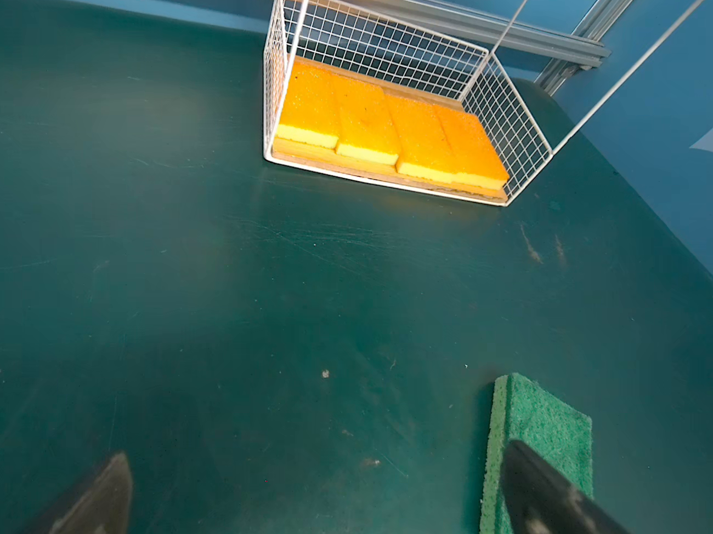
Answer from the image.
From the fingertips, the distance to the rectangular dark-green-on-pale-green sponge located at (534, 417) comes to 25.3 centimetres.
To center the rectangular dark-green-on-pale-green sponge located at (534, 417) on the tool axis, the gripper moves 16.3 centimetres right and 15.0 centimetres down.
